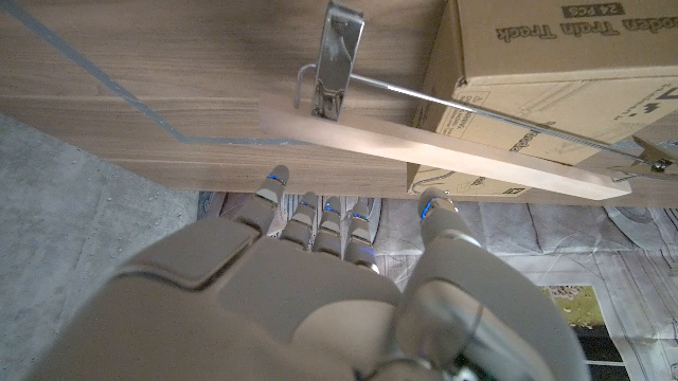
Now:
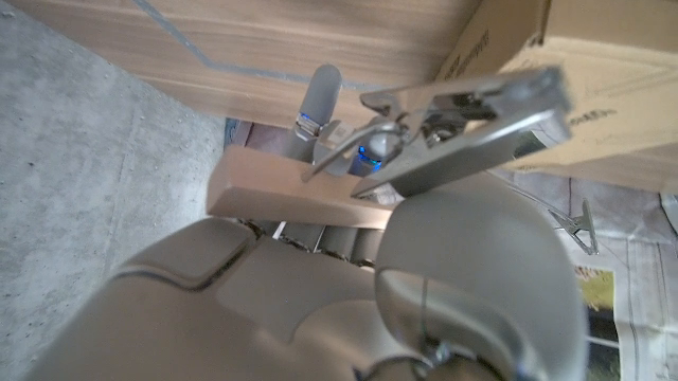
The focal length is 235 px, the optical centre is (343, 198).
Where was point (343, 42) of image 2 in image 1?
hidden
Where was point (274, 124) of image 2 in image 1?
[248, 190]
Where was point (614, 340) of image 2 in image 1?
[617, 359]
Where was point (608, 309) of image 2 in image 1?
[601, 325]
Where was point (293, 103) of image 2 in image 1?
[266, 166]
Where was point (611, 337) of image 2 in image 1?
[613, 356]
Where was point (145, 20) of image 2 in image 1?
[121, 105]
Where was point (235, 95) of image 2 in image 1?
[209, 166]
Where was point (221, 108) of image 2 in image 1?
[194, 182]
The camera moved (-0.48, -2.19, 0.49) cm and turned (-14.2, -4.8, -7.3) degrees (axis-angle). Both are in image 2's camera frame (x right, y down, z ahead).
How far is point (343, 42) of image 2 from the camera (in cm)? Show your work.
In image 1: hidden, so can't triangulate
Depth ≈ 23.7 cm
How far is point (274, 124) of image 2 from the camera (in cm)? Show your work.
In image 1: (248, 190)
Lens distortion: small
Corrected for the turn = (248, 190) rotated by (14.2, 4.8, 7.3) degrees = (272, 120)
Disparity in y = 120 - 124 = -4 px, too small to triangulate
Depth ≈ 57.8 cm
